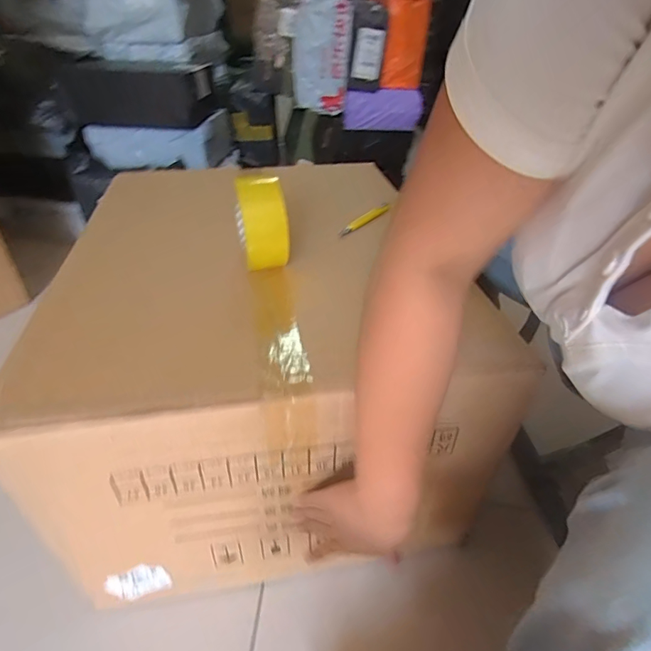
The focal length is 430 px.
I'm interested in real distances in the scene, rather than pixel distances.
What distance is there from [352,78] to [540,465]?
123.2cm

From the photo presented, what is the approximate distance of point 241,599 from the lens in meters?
0.638

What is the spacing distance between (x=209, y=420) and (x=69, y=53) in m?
1.407

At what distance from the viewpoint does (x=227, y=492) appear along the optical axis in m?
0.448

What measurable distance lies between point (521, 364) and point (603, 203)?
238 millimetres

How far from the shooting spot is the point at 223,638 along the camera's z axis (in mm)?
607

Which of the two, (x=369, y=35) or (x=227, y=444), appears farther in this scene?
(x=369, y=35)

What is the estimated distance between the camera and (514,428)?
0.478m

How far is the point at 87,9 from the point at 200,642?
1535mm

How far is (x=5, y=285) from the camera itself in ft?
3.335

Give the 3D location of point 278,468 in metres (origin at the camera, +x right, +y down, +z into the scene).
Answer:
(-0.048, 0.146, 0.439)

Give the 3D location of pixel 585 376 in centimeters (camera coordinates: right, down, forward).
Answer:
(14.7, 2.9, 24.3)

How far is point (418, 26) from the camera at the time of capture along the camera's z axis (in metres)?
1.373

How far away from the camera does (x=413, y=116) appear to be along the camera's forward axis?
1.476 metres

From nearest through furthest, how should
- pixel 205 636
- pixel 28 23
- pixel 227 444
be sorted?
pixel 227 444 < pixel 205 636 < pixel 28 23

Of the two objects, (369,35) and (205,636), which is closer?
(205,636)

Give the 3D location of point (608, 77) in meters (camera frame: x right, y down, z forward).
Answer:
(0.129, -0.113, 0.196)

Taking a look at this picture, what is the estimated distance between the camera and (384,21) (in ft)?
4.346

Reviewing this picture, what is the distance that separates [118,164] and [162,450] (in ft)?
3.492

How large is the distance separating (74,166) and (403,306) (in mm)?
1155

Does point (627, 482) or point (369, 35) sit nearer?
point (627, 482)

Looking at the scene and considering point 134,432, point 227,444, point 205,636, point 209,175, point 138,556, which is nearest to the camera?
point 134,432

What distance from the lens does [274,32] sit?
1285 mm
